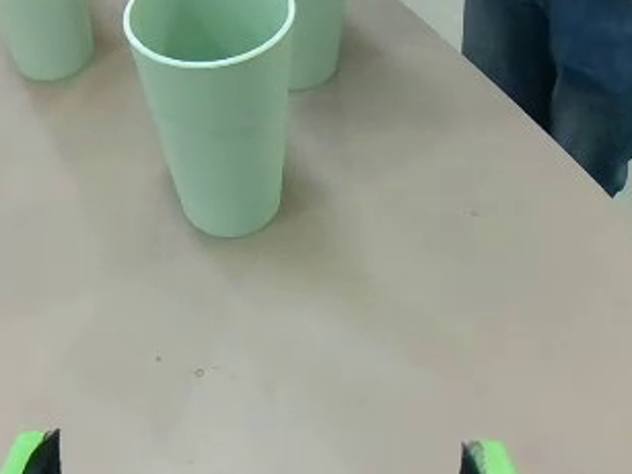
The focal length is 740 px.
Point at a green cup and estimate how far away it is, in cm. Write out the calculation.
Location: (206, 25)
Opposite edges: (147, 98), (287, 98)
Span in the image = 287 - 147 = 140 px
Physical span ≈ 7.5 cm
Distance from the camera = focal length × physical span / span in the image = 740 × 7.5 / 140 = 39.6 cm
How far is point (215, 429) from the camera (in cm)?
40.7
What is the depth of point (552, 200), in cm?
47.1
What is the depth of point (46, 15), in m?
0.53
